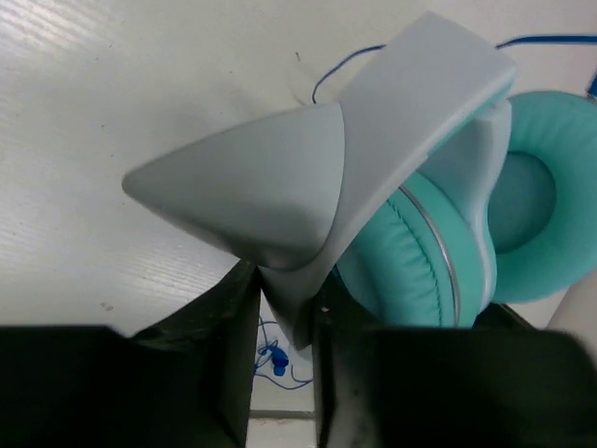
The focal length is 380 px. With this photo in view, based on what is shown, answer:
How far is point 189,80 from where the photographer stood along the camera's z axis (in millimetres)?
247

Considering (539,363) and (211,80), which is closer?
(539,363)

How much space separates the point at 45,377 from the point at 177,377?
0.075 feet

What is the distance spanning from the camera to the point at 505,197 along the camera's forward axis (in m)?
0.13

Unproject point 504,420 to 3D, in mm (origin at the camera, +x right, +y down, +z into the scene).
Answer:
(16, 15, 29)

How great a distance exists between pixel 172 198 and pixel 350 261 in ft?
0.17

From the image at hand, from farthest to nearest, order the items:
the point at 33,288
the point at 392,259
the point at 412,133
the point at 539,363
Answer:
the point at 33,288, the point at 392,259, the point at 412,133, the point at 539,363

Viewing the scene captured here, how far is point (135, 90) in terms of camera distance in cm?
23.3

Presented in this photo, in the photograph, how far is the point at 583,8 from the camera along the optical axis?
0.42 metres

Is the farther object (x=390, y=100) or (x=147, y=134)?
(x=147, y=134)

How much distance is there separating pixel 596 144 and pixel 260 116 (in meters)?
0.21

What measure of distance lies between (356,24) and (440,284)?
252mm

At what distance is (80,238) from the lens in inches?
9.72

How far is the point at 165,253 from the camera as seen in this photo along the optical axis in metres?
0.28

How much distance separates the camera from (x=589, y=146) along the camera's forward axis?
0.369ft

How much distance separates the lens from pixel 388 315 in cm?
10.7

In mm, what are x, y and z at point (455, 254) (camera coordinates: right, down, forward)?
(44, 9, 106)

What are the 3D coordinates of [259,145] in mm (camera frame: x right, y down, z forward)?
(-9, -19, 92)

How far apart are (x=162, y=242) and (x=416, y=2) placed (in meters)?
0.28

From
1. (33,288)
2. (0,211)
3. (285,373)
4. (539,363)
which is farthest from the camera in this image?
(285,373)

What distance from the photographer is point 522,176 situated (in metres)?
0.12

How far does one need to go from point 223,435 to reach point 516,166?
0.390 feet

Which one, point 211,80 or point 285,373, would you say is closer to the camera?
point 211,80
